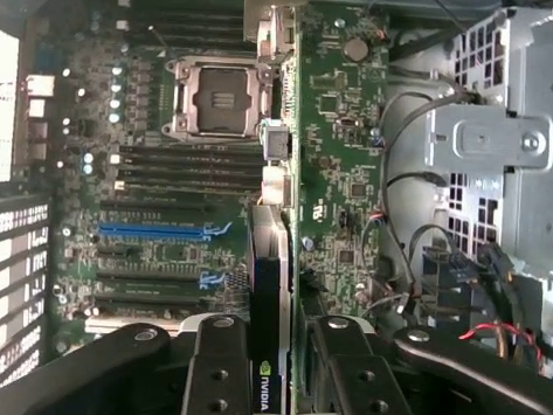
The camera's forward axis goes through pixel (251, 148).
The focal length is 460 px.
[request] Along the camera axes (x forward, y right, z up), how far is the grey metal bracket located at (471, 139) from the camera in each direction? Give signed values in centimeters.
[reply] 32.5, 15.6, 0.6
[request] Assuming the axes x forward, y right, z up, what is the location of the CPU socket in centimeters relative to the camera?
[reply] 40.1, -2.5, 4.8
